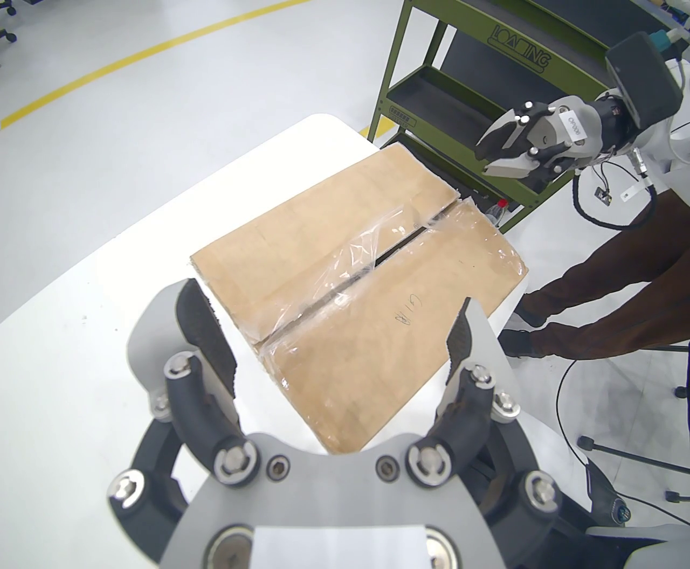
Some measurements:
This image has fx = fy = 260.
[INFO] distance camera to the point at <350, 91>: 159.6 cm
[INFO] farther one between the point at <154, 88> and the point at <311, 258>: the point at <154, 88>
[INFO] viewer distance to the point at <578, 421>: 100.1 cm
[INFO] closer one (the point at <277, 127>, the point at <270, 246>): the point at <270, 246>
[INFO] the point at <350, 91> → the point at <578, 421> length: 211.8 cm
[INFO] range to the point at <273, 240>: 27.3 cm
